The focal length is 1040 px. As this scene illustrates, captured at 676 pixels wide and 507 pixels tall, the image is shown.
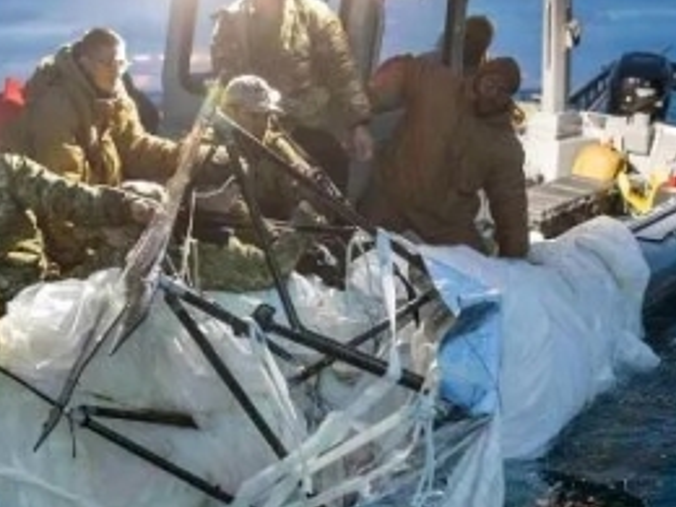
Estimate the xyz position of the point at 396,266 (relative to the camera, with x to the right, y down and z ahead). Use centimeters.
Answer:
(31, 8, 584)

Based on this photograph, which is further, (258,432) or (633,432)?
(633,432)

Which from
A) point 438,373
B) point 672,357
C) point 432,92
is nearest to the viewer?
point 438,373

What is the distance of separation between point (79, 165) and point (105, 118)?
1.31 ft

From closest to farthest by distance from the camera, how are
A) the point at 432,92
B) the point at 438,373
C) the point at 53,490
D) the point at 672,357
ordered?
1. the point at 53,490
2. the point at 438,373
3. the point at 432,92
4. the point at 672,357

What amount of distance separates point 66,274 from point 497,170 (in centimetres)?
307

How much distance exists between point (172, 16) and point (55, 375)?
4.60m

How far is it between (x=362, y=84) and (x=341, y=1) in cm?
95

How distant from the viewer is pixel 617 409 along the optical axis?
8390 mm

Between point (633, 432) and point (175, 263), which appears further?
point (633, 432)

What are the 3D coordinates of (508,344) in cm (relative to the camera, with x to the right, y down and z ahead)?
(110, 60, 693)

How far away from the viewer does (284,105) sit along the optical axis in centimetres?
739

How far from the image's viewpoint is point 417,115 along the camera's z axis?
24.4 ft

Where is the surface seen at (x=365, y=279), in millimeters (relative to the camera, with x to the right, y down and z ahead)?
(140, 145, 5700)

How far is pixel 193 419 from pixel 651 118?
11309 millimetres

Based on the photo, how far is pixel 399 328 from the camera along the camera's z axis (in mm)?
5408

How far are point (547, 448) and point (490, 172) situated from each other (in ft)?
6.27

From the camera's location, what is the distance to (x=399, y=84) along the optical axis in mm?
7518

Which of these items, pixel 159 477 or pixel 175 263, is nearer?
pixel 159 477

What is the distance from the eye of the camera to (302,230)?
5.86 metres

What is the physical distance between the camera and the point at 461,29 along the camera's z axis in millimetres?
8961

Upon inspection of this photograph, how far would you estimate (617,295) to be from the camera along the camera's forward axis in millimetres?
8261

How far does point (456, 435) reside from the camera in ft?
17.2
